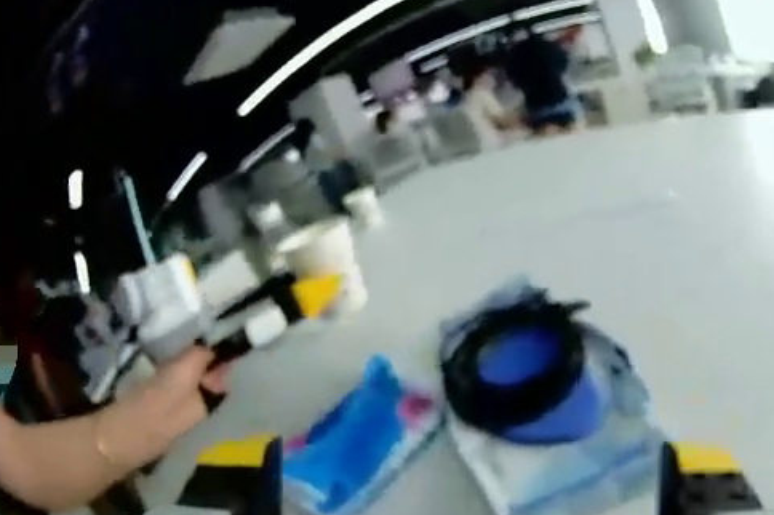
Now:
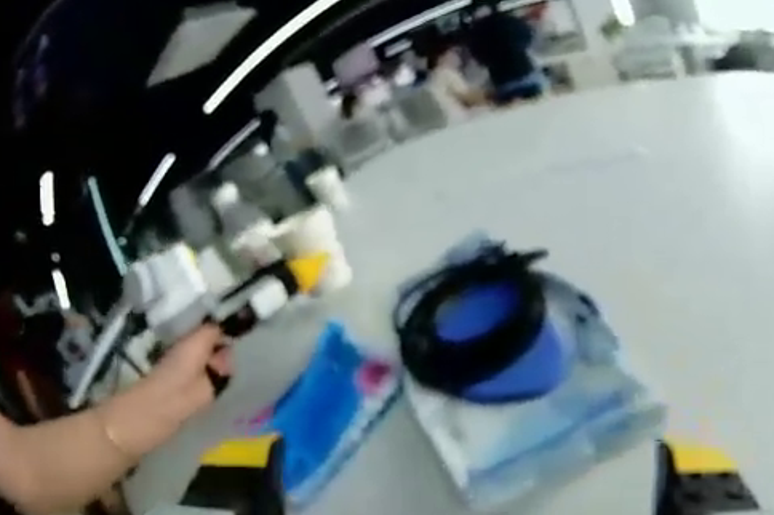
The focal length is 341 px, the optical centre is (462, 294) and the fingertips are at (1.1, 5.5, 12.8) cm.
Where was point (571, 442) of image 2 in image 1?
[601, 485]
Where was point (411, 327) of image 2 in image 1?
[454, 365]
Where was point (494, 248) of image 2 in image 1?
[537, 295]
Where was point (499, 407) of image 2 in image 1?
[537, 448]
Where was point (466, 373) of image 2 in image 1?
[507, 415]
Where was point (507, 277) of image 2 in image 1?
[548, 325]
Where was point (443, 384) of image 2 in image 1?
[485, 423]
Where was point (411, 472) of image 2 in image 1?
[451, 502]
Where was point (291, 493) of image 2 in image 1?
[327, 513]
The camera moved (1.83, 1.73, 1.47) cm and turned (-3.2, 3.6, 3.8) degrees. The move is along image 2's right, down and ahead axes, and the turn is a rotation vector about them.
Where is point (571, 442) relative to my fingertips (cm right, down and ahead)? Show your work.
Match in image 1: (601, 485)
Lens distortion: too large to triangulate
Estimated depth ≈ 13.9 cm
Right of the camera ≈ 4.9 cm
Down from the camera ≈ 6.7 cm
From the fingertips = (right, down, depth) - fingertips = (4.9, 6.7, 13.9) - (1.1, 5.5, 12.8) = (3.8, 1.2, 1.1) cm
Between the fingers? maybe
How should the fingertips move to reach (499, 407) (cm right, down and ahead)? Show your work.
Match in image 1: (537, 448)
Lens distortion: too large to triangulate
Estimated depth ≈ 18.1 cm
Right of the camera ≈ 2.0 cm
Down from the camera ≈ 6.2 cm
From the fingertips = (right, down, depth) - fingertips = (2.0, 6.2, 18.1) - (1.1, 5.5, 12.8) = (0.9, 0.7, 5.3) cm
Between the fingers? no
